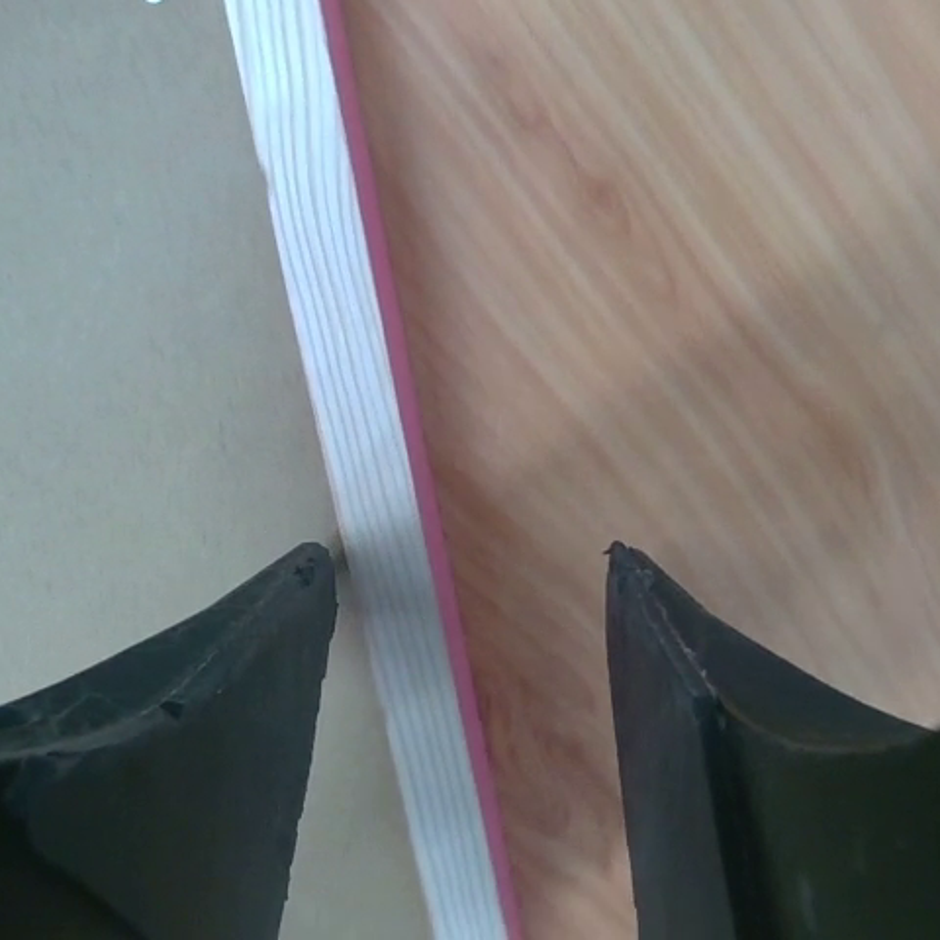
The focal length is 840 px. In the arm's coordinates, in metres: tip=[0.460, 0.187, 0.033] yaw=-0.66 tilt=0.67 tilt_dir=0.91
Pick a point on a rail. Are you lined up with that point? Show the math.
Rail: at (357, 451)
Spot straight below the gripper: (463, 543)
Error right in the picture ≈ -0.019 m
Error up in the picture ≈ 0.019 m
Picture right, in the arm's axes = (cos(yaw), sin(yaw)) = (cos(-0.66), sin(-0.66)) = (0.790, -0.613)
Picture up, in the arm's axes = (-sin(yaw), cos(yaw)) = (0.613, 0.790)
Move = error right × picture right + error up × picture up = -0.019 × (0.790, -0.613) + 0.019 × (0.613, 0.790) = (-0.003, 0.027) m
Goal = tip + move = (0.460, 0.187) + (-0.003, 0.027) = (0.457, 0.214) m
Distance to move = √((-0.003)² + 0.027²) = 0.027 m
Lined up (within 0.02 m)? 0.027 ≥ 0.02, so no
